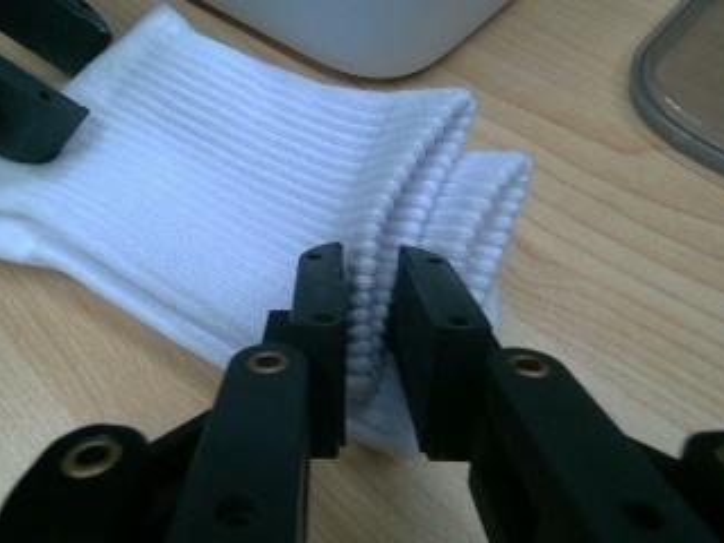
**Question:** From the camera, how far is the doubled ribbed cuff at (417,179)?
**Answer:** 12.3 centimeters

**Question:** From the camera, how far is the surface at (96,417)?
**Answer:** 10.9 centimeters

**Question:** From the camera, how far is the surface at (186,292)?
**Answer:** 11.0 centimeters

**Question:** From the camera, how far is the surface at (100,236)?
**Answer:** 11.7 centimeters

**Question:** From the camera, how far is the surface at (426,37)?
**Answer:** 15.7 centimeters

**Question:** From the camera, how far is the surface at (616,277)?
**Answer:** 13.7 centimeters

